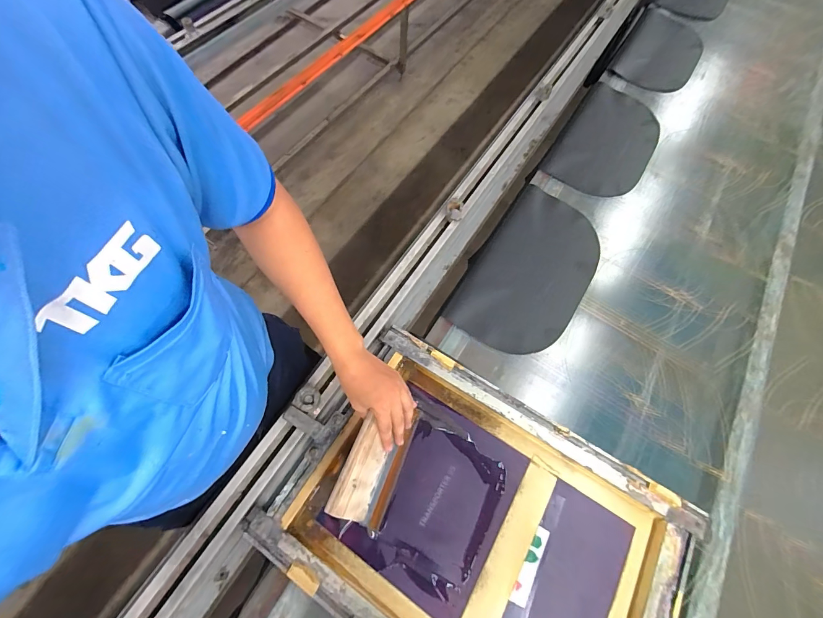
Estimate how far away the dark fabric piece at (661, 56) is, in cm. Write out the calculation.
Edge pixels: (679, 20), (640, 88)
True span ~ 23.4 cm
Apparent span = sqrt((679 - 640)**2 + (88 - 20)**2) = 78 px
Focal length ~ 360 px
Distance = focal length * true span / apparent span = 360 * 23.4 / 78 = 108.0 cm
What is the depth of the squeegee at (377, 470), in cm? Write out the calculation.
Edge pixels: (417, 408), (368, 531)
True span ~ 19.7 cm
Apparent span = sqrt((417 - 368)**2 + (531 - 408)**2) = 132 px
Distance = focal length * true span / apparent span = 360 * 19.7 / 132 = 53.7 cm
